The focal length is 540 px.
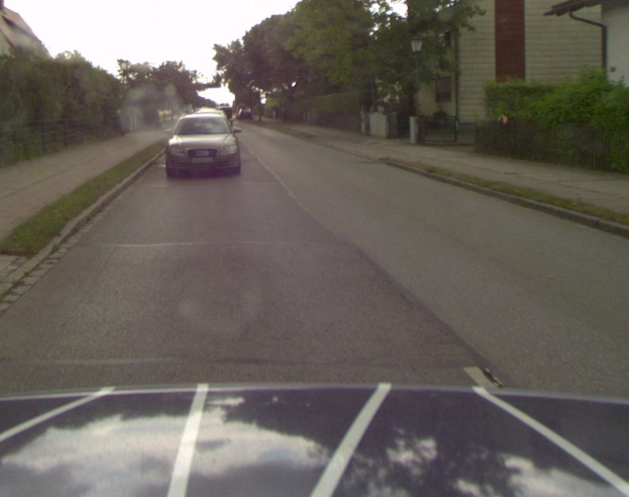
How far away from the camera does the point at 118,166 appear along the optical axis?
553 inches

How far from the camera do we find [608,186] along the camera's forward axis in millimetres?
11262

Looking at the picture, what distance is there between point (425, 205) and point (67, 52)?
18.5m

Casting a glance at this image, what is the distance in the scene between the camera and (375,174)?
13770mm

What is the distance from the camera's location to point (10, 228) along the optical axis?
671 cm

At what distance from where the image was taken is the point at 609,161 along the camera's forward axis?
1213cm

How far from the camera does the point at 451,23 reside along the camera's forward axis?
25.5 m

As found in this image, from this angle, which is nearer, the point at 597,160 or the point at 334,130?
the point at 597,160

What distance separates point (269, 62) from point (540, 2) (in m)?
31.7

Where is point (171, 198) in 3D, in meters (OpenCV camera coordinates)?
(-2.75, -0.89, 9.99)

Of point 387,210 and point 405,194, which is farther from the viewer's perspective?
point 405,194

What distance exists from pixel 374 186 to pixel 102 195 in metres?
5.57

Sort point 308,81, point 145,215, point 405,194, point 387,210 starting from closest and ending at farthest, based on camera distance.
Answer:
point 145,215
point 387,210
point 405,194
point 308,81

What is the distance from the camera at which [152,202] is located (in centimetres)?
953

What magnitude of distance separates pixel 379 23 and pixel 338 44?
6.03 m

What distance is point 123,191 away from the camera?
33.2ft

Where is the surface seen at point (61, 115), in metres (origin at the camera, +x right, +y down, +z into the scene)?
(-9.38, -4.68, 18.07)

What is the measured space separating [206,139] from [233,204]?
12.0ft

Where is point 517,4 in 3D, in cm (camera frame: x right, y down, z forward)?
(1010, -1235, 2780)

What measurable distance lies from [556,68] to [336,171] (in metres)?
20.0

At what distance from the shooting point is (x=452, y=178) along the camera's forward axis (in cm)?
1215

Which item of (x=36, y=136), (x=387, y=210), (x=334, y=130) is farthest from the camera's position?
(x=334, y=130)

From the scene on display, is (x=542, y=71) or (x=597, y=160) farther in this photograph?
(x=542, y=71)
